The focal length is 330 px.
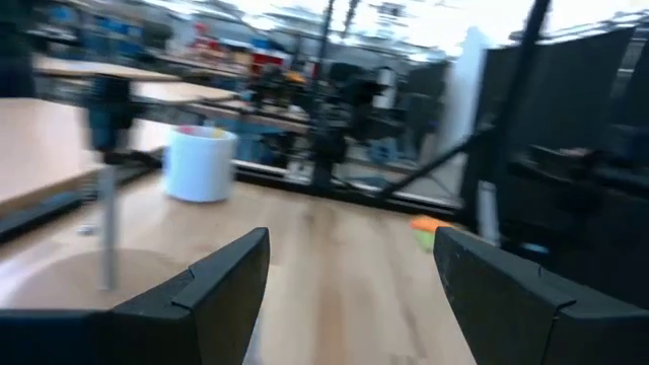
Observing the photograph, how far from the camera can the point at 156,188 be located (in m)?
0.62

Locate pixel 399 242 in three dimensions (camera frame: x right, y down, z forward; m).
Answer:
(0.131, 0.104, 0.595)

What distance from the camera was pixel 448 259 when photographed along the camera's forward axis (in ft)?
0.32

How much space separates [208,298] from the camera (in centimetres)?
6.2

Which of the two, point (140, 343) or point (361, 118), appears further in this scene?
point (361, 118)

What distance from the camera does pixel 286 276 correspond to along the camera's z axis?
0.43m

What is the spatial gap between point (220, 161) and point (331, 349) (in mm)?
390

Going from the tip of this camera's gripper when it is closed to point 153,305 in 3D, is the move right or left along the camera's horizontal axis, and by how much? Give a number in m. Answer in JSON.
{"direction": "left", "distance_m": 0.041}

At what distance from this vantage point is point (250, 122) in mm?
2134

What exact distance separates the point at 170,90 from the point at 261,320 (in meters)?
2.47

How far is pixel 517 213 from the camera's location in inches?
28.22

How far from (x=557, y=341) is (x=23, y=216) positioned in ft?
1.85

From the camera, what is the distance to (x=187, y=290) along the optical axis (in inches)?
2.49

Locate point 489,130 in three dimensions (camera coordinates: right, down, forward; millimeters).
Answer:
(346, -117, 696)

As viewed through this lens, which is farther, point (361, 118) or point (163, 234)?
point (361, 118)

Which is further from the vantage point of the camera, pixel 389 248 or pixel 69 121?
pixel 69 121

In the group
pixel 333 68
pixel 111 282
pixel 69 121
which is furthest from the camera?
pixel 69 121

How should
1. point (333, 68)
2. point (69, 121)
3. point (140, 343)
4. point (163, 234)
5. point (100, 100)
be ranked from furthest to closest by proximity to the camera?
1. point (69, 121)
2. point (333, 68)
3. point (163, 234)
4. point (100, 100)
5. point (140, 343)

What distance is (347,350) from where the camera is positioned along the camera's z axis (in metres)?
0.33

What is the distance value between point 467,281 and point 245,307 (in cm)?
5.8

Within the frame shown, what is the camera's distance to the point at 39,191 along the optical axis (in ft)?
1.87

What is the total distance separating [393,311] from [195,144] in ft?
1.37

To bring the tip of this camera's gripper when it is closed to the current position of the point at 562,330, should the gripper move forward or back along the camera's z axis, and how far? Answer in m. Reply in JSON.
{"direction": "back", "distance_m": 0.052}

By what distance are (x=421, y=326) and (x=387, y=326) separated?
0.140 feet

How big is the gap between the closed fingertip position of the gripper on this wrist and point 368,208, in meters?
0.63

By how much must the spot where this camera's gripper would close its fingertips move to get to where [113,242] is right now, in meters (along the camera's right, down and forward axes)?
(-0.201, 0.032, 0.182)

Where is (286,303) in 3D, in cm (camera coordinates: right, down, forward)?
(-4.6, 13.7, 37.9)
